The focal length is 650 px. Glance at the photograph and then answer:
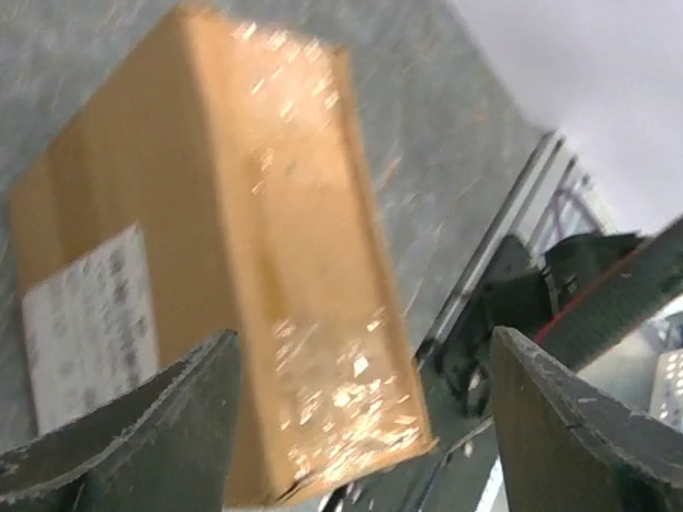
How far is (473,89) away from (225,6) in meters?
0.307

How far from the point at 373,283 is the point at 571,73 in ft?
1.944

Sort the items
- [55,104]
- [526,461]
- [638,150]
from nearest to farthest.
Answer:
1. [526,461]
2. [55,104]
3. [638,150]

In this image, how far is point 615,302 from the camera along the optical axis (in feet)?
0.555

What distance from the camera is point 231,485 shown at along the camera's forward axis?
0.199 meters

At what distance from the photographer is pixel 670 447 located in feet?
0.257

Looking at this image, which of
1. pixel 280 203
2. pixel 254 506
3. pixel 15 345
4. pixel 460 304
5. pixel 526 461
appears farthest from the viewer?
pixel 460 304

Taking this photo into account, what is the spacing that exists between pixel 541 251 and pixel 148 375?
538 mm

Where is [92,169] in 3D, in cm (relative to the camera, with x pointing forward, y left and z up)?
(27.0, 10.1, 3.5)

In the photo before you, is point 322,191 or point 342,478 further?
point 322,191

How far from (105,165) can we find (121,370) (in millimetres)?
81

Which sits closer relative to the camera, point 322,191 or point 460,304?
point 322,191

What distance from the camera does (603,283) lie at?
17.3cm

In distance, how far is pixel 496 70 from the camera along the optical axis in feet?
2.462

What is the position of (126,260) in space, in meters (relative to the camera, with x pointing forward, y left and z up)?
(0.251, 0.081, -0.002)

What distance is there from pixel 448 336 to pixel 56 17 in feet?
1.221

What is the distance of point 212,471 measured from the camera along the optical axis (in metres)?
0.119

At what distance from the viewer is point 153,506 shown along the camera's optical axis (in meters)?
0.089

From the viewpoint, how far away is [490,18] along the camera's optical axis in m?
0.741

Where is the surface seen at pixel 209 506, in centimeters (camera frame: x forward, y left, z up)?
(11.7, 2.3, -4.5)

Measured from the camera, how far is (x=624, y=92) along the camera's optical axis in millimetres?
722

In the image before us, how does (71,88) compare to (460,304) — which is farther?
(460,304)
